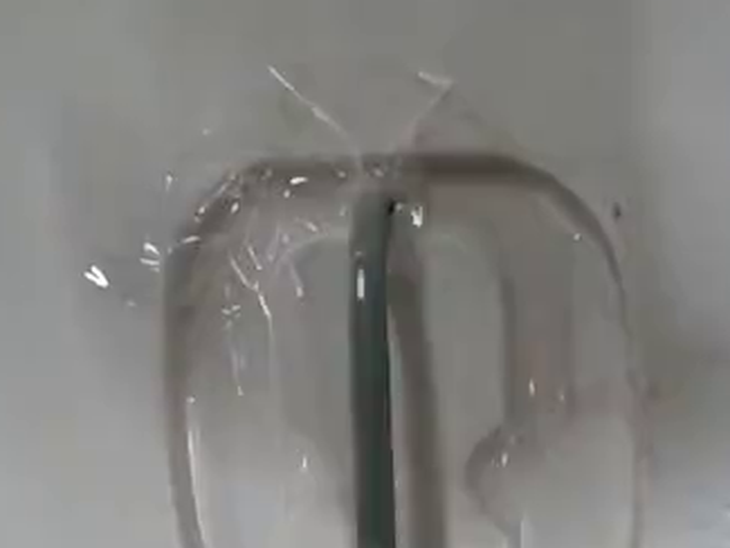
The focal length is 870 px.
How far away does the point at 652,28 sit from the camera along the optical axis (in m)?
0.156

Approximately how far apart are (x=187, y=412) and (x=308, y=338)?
0.032m

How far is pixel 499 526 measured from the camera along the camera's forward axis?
169 mm

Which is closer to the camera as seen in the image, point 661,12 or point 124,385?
point 661,12

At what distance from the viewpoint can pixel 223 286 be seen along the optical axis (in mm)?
175

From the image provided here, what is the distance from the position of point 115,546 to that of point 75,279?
57mm

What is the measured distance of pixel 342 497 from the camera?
169 mm

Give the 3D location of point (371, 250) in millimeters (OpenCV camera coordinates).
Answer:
(2, -4, 162)

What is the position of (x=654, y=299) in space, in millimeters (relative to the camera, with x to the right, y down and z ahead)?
(55, 5, 162)

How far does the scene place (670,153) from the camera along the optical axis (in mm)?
158

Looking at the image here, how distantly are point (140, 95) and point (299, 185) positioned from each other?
41 millimetres

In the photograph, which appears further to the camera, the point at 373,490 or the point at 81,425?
the point at 81,425

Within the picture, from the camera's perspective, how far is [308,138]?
0.173m

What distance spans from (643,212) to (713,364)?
3.3 cm

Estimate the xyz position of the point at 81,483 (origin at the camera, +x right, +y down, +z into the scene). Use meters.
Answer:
(-0.060, 0.045, 0.188)

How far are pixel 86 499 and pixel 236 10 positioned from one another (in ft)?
0.349

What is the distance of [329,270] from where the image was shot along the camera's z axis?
16.7cm

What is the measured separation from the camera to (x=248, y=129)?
0.178m

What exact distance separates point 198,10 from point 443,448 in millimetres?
99

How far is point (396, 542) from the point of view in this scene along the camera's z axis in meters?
0.160

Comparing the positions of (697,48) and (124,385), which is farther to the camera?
(124,385)
